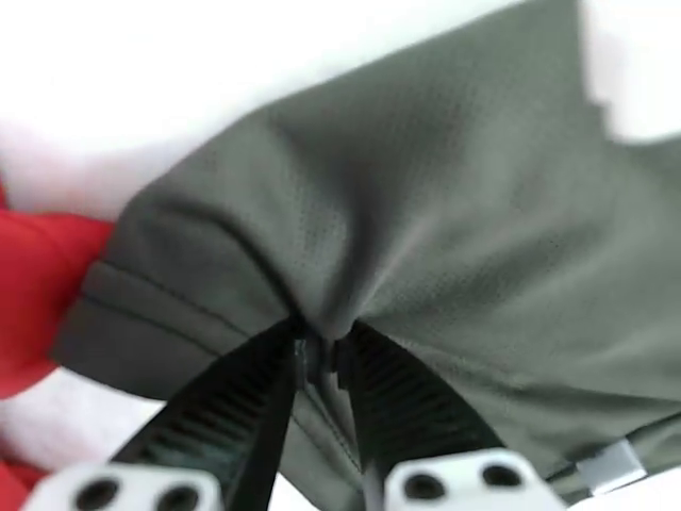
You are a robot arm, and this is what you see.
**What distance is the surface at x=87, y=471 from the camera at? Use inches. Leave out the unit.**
2.9

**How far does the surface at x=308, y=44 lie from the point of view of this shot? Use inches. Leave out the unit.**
3.9

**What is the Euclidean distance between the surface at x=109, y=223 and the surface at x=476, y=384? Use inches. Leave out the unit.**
4.3

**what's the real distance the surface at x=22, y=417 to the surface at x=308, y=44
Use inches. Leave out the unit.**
4.8

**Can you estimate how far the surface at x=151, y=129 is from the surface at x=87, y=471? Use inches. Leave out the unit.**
2.7

